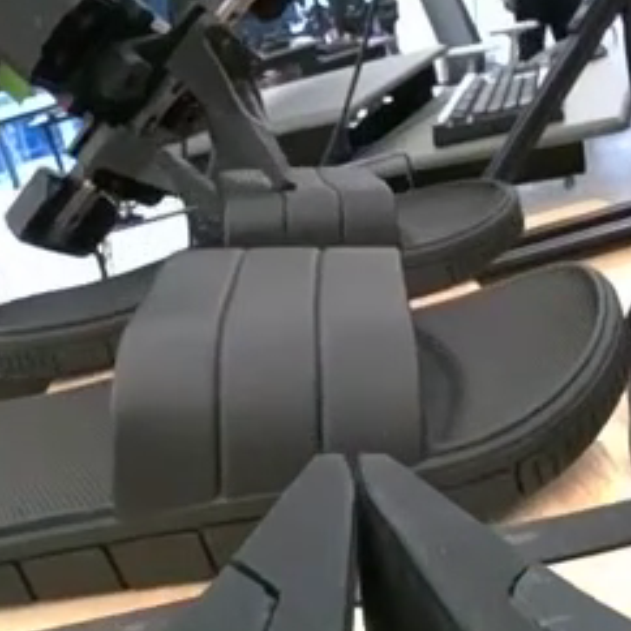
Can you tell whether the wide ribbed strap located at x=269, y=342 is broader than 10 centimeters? Nope
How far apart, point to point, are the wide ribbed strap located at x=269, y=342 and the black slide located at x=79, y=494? ~6.4 centimeters
